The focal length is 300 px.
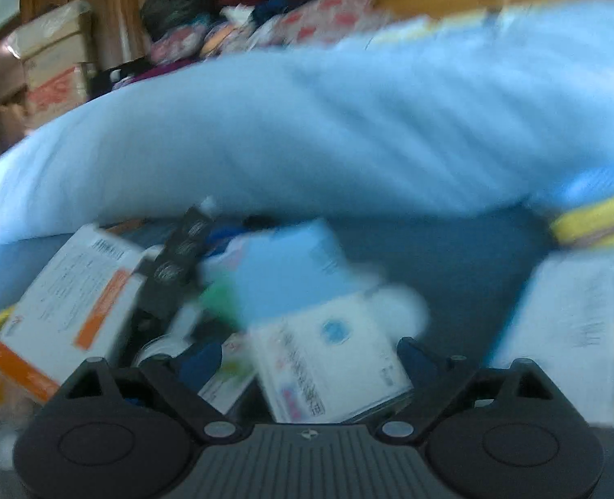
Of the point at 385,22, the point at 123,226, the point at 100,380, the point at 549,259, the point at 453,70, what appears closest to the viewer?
the point at 100,380

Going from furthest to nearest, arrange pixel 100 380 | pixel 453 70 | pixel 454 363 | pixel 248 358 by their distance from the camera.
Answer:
pixel 453 70, pixel 248 358, pixel 454 363, pixel 100 380

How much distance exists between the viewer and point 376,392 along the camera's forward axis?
0.120 metres

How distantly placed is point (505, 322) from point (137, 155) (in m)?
0.435

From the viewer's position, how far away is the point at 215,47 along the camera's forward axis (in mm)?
1230

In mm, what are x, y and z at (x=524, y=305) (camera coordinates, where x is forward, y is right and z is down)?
(148, 133, 32)

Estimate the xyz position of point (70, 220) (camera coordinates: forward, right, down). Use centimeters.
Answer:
(40.0, -40.6, -5.8)

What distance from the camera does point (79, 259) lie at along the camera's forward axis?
6.72 inches

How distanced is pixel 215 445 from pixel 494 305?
7.90 inches

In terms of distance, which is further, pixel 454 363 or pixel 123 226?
pixel 123 226

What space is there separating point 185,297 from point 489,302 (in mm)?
205

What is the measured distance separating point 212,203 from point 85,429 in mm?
319

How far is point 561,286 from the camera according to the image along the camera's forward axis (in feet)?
0.485

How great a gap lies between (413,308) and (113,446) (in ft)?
0.585

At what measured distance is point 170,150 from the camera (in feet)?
1.089

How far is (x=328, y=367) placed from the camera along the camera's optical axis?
13.3cm

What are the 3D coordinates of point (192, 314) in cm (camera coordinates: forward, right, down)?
(16.6, -6.8, 3.8)

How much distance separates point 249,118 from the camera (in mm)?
312

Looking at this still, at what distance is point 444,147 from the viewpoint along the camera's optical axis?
0.257 m

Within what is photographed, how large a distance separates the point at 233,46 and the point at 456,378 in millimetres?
1630

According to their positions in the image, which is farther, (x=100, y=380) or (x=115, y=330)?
(x=115, y=330)

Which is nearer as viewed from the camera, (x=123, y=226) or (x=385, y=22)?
(x=123, y=226)

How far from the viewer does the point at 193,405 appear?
0.061 metres
